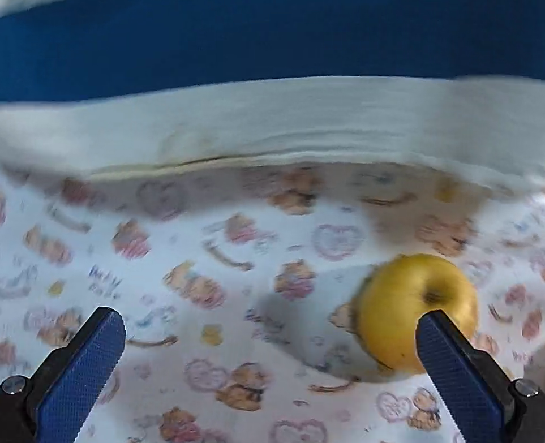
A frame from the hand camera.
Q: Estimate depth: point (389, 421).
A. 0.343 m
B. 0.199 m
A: B.
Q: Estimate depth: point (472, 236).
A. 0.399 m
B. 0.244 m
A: B.
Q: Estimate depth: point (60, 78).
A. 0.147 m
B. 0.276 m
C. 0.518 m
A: A.
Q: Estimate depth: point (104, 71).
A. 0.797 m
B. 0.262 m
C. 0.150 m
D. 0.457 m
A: C.
